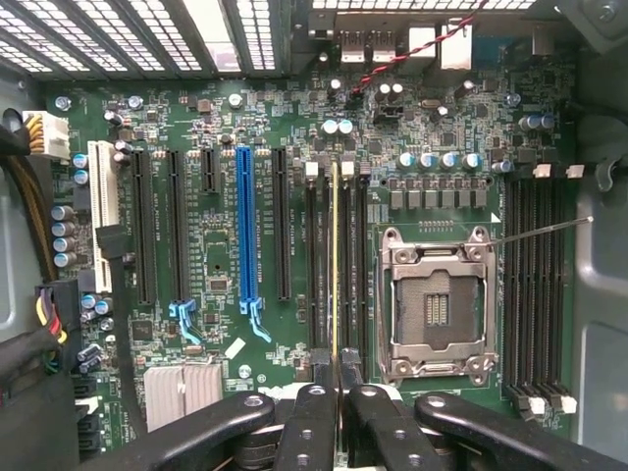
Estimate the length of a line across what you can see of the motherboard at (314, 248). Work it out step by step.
Real size ≈ 31.9 cm
Edges: (55, 258), (572, 239)
Size in the image = √((572 - 55)² + (258 - 239)²) = 517 px
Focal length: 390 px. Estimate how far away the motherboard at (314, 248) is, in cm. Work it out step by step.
Depth = focal length × real size / size in the image = 390 × 31.9 / 517 = 24.1 cm
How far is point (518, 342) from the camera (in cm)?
24.8
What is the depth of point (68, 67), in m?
0.206
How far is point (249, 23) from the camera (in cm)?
16.5
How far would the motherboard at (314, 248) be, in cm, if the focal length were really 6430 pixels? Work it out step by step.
Depth = focal length × real size / size in the image = 6430 × 31.9 / 517 = 396.7 cm
